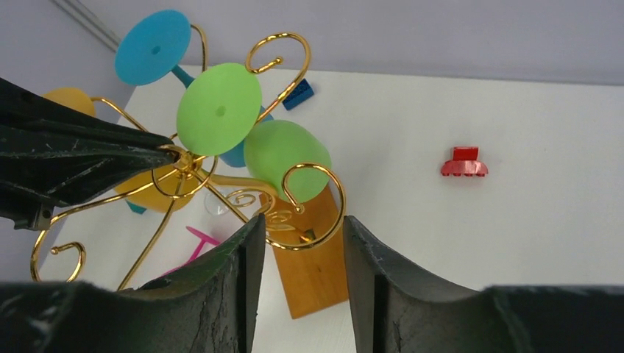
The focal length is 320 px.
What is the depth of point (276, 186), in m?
0.312
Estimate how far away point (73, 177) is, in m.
0.206
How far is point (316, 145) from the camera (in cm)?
34.0
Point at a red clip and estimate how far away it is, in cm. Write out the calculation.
Location: (463, 163)
Edges: (464, 146), (464, 176)
Size in pixels = 176 − 146 = 30 px
True size ≈ 4.3 cm
Distance = focal length × true size ÷ size in pixels = 320 × 4.3 ÷ 30 = 45.9 cm
